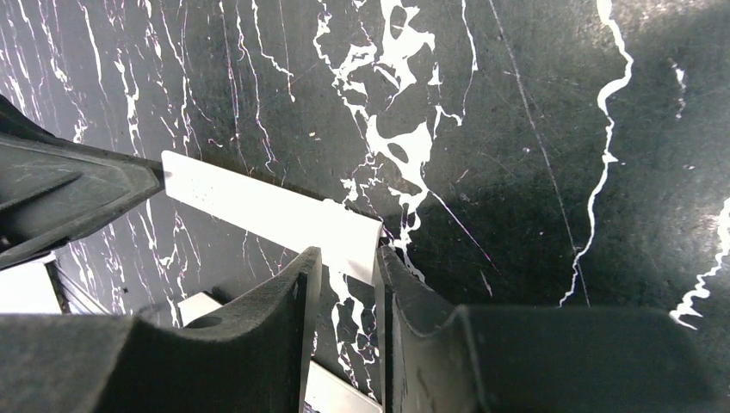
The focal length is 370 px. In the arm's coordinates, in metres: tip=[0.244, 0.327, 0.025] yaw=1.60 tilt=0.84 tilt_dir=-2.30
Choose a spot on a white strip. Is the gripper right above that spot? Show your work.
White strip: pixel (276, 219)
Going straight down, the gripper lands at: (362, 246)
Gap right in the picture ≈ -0.055 m
Gap up in the picture ≈ 0.000 m
Picture right, in the arm's axes = (cos(yaw), sin(yaw)) = (cos(1.60), sin(1.60)) = (-0.029, 1.000)
Picture up, in the arm's axes = (-sin(yaw), cos(yaw)) = (-1.000, -0.029)
Move = gap right * picture right + gap up * picture up = -0.055 * (-0.029, 1.000) + 0.000 * (-1.000, -0.029) = (0.002, -0.055) m
New position = tip + move = (0.244, 0.327) + (0.002, -0.055) = (0.246, 0.272) m
Length of the move = sqrt(0.002^2 + (-0.055)^2) = 0.055 m
Lined up (within 0.02 m)? 0.055 >= 0.02, so no
